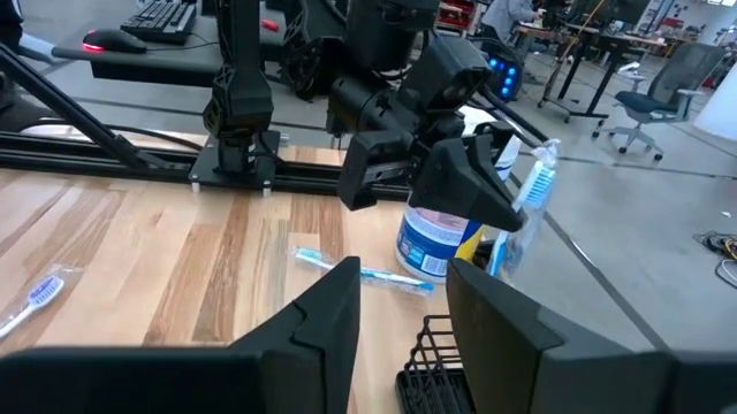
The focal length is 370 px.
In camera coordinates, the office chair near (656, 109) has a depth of 365 centimetres.
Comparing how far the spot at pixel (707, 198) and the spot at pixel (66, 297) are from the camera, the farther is the spot at pixel (707, 198).
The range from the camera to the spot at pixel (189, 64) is 88 centimetres.
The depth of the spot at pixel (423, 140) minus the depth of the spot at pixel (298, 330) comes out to 21 centimetres.
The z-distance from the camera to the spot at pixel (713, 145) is 487 centimetres.
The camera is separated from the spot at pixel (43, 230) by 45 centimetres.
